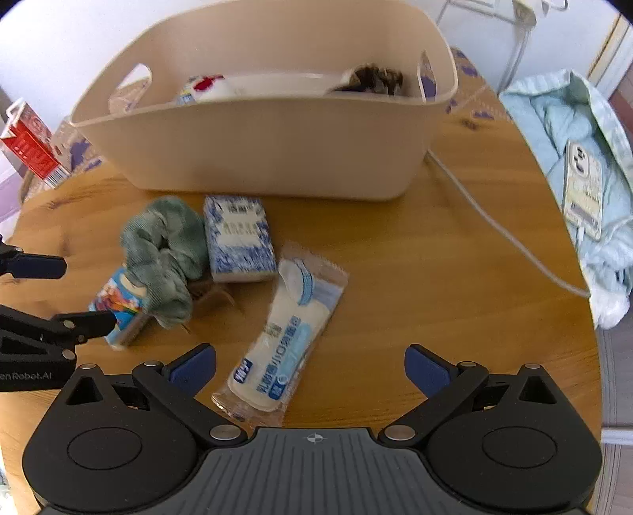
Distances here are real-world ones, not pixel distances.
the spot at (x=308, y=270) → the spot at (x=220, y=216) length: 3.2 in
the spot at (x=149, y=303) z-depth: 5.4 in
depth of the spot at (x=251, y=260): 7.1 in
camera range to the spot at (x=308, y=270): 7.6 in
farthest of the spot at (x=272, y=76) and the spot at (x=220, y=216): The spot at (x=272, y=76)
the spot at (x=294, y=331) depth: 7.0 in
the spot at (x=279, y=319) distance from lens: 7.1 in
